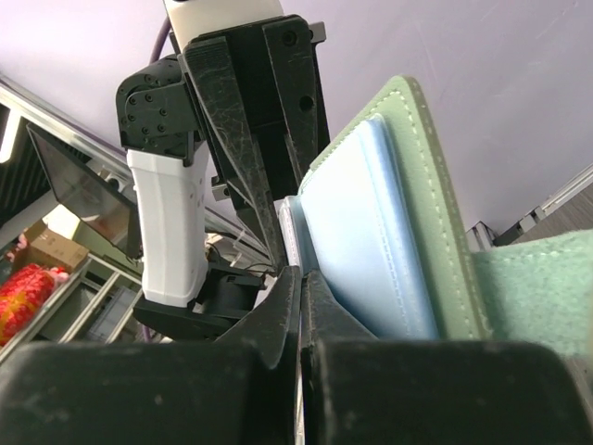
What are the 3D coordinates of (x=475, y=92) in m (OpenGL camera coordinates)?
(0.266, 0.193, -0.586)

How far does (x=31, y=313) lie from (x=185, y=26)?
3.912 m

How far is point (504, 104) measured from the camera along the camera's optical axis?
23.19 inches

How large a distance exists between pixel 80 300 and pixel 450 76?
412.4 cm

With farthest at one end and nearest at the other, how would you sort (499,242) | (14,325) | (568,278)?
1. (14,325)
2. (499,242)
3. (568,278)

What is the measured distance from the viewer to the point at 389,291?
9.9 cm

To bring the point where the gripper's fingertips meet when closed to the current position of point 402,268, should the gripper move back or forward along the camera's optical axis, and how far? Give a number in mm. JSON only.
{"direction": "back", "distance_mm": 55}

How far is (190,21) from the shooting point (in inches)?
8.14

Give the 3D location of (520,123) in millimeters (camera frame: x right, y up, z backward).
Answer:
(343, 151, -602)

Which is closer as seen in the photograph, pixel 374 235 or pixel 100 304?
pixel 374 235

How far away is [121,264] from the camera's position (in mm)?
4126

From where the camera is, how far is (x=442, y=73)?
57.8 cm

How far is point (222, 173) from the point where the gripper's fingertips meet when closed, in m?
0.109

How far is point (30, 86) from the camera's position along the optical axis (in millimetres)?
682

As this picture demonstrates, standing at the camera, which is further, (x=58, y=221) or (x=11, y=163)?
(x=58, y=221)

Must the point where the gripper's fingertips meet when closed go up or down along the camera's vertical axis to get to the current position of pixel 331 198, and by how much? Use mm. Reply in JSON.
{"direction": "up", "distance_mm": 27}

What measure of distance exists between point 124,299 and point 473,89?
4.019 m

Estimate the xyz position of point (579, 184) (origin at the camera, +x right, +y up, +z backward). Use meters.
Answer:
(0.420, 0.057, -0.577)

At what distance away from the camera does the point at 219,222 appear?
75.3 cm

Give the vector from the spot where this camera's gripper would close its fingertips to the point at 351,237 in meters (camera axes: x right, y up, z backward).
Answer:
(0.014, 0.015, 0.034)

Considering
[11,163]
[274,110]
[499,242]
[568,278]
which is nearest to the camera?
[568,278]

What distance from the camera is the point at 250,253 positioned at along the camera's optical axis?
75.8 centimetres

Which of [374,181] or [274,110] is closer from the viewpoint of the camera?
[374,181]

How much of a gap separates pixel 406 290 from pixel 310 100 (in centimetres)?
13.5

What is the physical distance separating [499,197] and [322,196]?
2.113 feet

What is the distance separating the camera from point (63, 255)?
3849 mm

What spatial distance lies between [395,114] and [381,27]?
531 mm
